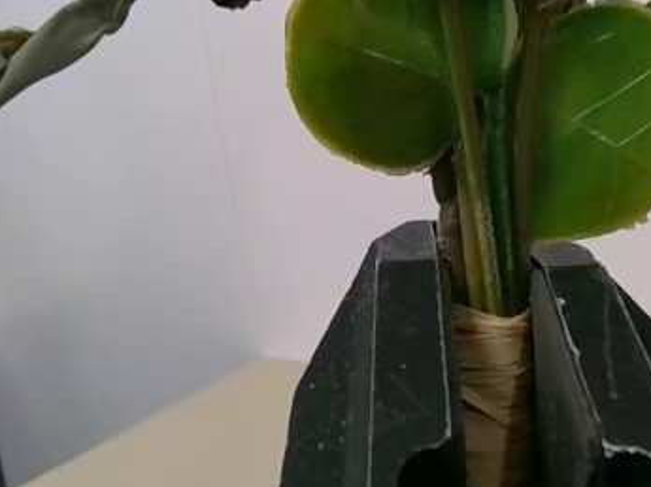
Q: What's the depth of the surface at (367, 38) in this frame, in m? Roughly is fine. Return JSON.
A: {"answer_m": 0.08}
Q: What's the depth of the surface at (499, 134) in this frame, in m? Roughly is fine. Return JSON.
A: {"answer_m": 0.08}
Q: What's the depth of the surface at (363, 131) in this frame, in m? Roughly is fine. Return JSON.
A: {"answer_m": 0.08}
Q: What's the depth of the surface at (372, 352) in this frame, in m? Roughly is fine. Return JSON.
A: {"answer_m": 0.07}
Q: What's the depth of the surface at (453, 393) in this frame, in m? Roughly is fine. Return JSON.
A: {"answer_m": 0.06}
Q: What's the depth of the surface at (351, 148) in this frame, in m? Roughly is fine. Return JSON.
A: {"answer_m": 0.08}
